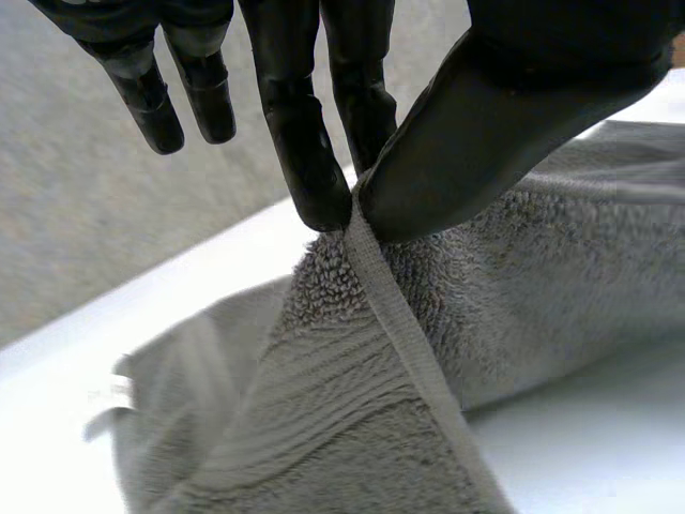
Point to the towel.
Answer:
(376, 376)

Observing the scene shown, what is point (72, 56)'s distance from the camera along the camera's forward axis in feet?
1.891

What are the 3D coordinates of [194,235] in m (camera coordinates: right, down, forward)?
(-0.253, -0.043, 0.713)

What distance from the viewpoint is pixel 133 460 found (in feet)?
1.068

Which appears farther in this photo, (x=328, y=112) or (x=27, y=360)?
(x=328, y=112)

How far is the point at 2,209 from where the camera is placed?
1.855 ft

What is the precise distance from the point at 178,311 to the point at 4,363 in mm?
242

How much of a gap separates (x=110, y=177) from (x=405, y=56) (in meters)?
0.623

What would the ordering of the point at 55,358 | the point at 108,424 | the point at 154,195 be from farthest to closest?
the point at 154,195 → the point at 55,358 → the point at 108,424

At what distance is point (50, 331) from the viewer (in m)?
0.591

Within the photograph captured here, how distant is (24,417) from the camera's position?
0.419 metres

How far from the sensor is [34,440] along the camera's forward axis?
38.3 cm

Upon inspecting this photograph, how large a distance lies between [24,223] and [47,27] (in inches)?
10.46

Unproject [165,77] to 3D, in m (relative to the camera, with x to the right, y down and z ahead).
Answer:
(-0.274, -0.282, 0.642)

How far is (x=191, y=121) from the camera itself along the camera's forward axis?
26.59 inches

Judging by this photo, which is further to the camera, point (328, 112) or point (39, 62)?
point (328, 112)

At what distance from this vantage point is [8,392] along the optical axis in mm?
470

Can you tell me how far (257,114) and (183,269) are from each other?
0.301 m
